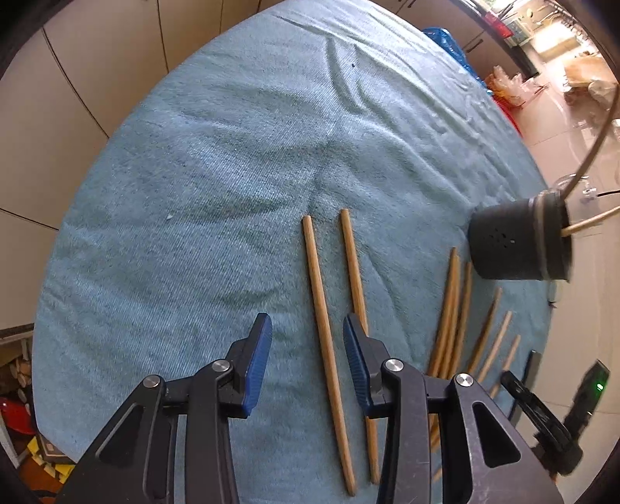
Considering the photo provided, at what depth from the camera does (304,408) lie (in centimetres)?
13.2

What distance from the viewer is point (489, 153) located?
0.753 ft

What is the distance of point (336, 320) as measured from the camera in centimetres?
14.3

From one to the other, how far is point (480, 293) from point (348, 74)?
24.5 cm

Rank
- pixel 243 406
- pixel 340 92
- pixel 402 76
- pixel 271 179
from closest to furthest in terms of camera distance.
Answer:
pixel 243 406, pixel 271 179, pixel 340 92, pixel 402 76

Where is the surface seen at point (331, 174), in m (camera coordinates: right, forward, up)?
(0.015, 0.150, 0.055)

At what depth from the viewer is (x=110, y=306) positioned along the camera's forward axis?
0.330 ft

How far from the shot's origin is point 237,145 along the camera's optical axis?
5.26 inches

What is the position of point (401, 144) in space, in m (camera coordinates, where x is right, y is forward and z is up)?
(0.078, 0.173, 0.095)

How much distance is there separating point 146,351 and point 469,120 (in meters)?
0.405

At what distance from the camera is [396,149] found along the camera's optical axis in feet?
0.559

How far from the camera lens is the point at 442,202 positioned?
18.3 cm

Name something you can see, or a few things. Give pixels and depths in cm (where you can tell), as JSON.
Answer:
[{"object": "blue cloth", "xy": [217, 174], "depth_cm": 12.7}, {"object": "blue bag", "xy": [445, 42]}]

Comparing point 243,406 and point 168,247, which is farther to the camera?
point 168,247

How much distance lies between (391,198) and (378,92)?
10.8 centimetres

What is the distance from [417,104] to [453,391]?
25.1cm

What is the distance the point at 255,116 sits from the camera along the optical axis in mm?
137

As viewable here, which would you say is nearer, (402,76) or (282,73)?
(282,73)
